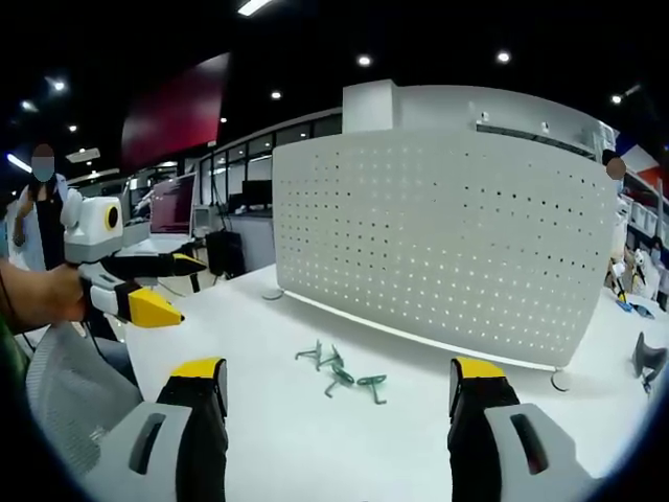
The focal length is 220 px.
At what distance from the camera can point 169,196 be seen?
66.0cm

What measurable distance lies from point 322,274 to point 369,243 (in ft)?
0.448

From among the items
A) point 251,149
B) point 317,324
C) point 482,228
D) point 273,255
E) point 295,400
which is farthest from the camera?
point 251,149

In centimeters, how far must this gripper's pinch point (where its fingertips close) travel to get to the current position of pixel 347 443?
17.0

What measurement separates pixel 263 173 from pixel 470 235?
485.6 centimetres

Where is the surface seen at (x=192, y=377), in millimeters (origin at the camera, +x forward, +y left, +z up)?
(74, 66, -54)

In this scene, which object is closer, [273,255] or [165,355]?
[165,355]

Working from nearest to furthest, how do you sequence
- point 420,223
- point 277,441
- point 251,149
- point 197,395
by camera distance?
point 197,395
point 277,441
point 420,223
point 251,149

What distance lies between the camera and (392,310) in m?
0.397

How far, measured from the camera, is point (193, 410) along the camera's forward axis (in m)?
0.054

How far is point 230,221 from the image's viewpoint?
253.3cm

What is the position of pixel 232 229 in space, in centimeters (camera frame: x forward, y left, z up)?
(253.2, 132.2, 36.9)

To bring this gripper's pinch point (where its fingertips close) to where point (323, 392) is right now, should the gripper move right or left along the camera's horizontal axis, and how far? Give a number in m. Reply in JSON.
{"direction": "left", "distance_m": 0.032}

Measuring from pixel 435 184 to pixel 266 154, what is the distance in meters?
4.877

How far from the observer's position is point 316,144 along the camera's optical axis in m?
0.400

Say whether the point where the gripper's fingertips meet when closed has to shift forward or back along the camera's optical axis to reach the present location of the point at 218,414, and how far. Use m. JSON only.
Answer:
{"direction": "back", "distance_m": 0.062}

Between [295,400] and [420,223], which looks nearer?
[295,400]

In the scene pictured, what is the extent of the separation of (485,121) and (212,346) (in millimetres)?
2409

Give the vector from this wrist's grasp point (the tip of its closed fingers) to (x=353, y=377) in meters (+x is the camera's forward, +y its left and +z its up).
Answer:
(0.174, -0.013, -0.124)

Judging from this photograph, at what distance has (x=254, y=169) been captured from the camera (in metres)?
4.494

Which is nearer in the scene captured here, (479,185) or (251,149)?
(479,185)

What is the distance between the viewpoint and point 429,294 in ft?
1.148

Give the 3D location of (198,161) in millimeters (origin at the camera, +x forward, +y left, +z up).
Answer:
(5048, 4091, 2849)

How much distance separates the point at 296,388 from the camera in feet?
0.901

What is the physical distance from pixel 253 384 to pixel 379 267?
0.289 meters

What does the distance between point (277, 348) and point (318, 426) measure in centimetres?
17.2

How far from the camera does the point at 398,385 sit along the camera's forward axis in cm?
27.9
